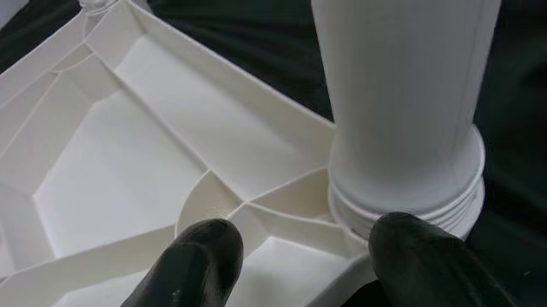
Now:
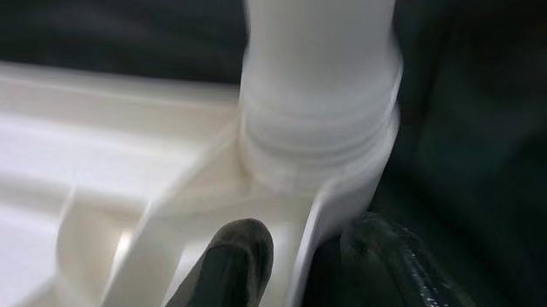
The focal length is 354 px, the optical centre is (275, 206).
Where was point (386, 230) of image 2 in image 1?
on the gripper
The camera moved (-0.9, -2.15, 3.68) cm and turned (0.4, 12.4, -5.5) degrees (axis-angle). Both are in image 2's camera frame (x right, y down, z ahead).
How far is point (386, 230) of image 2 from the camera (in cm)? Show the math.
Match in image 1: it moves with the camera, so can't triangulate
Depth by eye ≈ 7.9 cm
